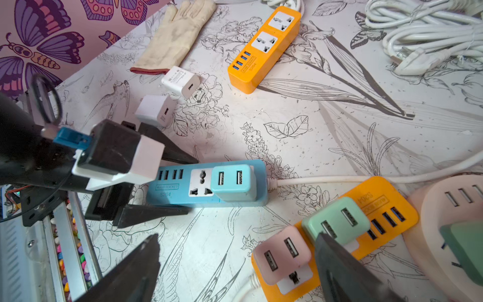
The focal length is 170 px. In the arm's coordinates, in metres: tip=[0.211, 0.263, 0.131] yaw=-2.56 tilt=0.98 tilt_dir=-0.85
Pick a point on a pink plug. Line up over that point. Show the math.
Pink plug: pixel (282, 253)
Spot straight below the gripper: (250, 246)
Offset right in the image ~ 0.025 m
Offset up in the image ~ -0.004 m
Image right, in the arm's axes = (cos(yaw), sin(yaw)) = (cos(-2.56), sin(-2.56)) = (-0.836, -0.549)
Image up, in the arm's axes = (-sin(yaw), cos(yaw)) = (0.549, -0.836)
Move = offset right * image right + offset up * image up = 0.025 * (-0.836, -0.549) + (-0.004) * (0.549, -0.836) = (-0.023, -0.010) m
Goal = tip + move = (0.211, 0.263) + (-0.023, -0.010) = (0.188, 0.253) m
Distance to move = sqrt((-0.023)**2 + (-0.010)**2) = 0.025 m
Lined up before moving (within 0.02 m)? 0.025 >= 0.02, so no
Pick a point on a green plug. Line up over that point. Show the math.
Green plug: pixel (337, 222)
Spot straight below the gripper: (250, 246)
Offset right in the image ~ 0.068 m
Offset up in the image ~ 0.015 m
Image right, in the arm's axes = (cos(yaw), sin(yaw)) = (cos(-2.56), sin(-2.56)) = (-0.836, -0.549)
Image up, in the arm's axes = (-sin(yaw), cos(yaw)) = (0.549, -0.836)
Move = offset right * image right + offset up * image up = 0.068 * (-0.836, -0.549) + 0.015 * (0.549, -0.836) = (-0.049, -0.050) m
Goal = tip + move = (0.211, 0.263) + (-0.049, -0.050) = (0.162, 0.213) m
Distance to move = sqrt((-0.049)**2 + (-0.050)**2) = 0.070 m
Lined up before moving (within 0.02 m)? 0.070 >= 0.02, so no
